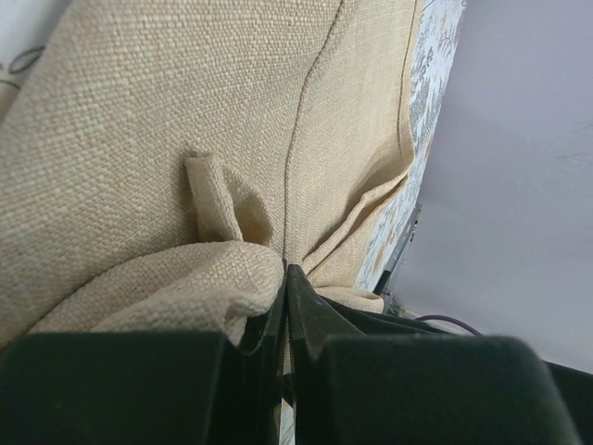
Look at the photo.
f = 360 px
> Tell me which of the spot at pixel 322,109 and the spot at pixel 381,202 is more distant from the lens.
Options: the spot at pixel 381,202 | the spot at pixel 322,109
the spot at pixel 381,202
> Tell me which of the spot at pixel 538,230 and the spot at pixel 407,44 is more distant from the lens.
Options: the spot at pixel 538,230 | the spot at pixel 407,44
the spot at pixel 538,230
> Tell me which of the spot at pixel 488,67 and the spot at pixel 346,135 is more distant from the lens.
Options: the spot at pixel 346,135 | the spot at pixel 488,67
the spot at pixel 488,67
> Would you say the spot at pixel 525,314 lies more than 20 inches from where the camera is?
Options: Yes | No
Yes
